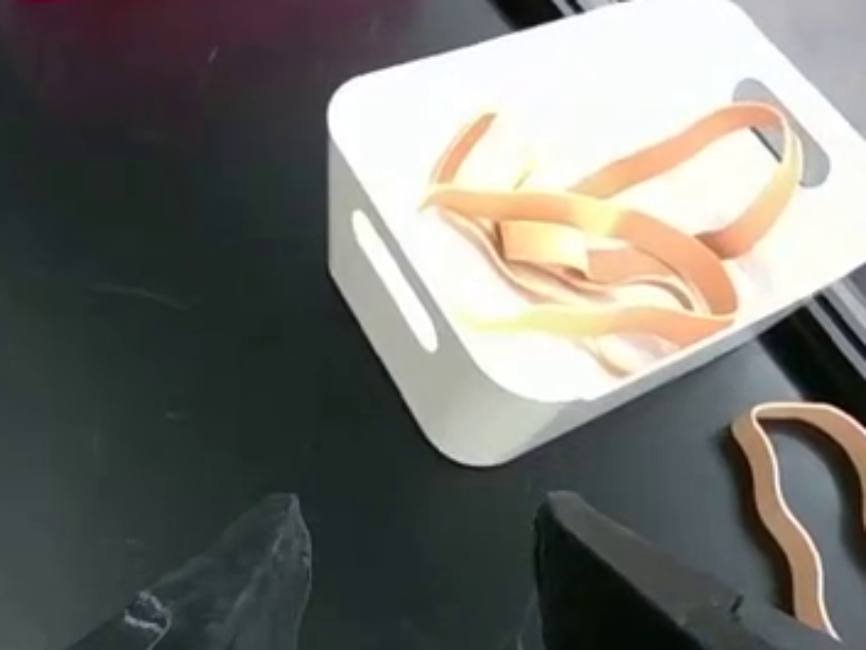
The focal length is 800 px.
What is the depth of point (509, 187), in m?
0.343
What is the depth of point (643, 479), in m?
0.323
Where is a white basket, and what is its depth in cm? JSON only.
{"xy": [602, 77], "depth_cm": 33.7}
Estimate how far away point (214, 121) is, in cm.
37.1
